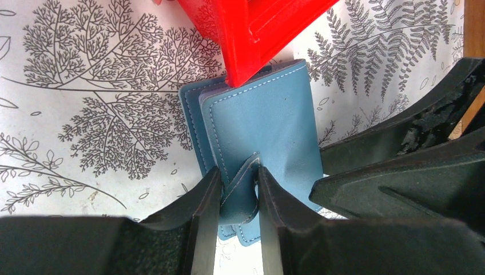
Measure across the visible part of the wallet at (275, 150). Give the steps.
Physical size ≈ 7.5 cm
Endpoints: (201, 168), (317, 141)
Apparent size = sqrt((317 - 201)^2 + (168 - 141)^2) = 119 px
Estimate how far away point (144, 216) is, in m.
0.14
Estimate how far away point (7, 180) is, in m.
0.11
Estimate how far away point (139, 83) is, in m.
0.13
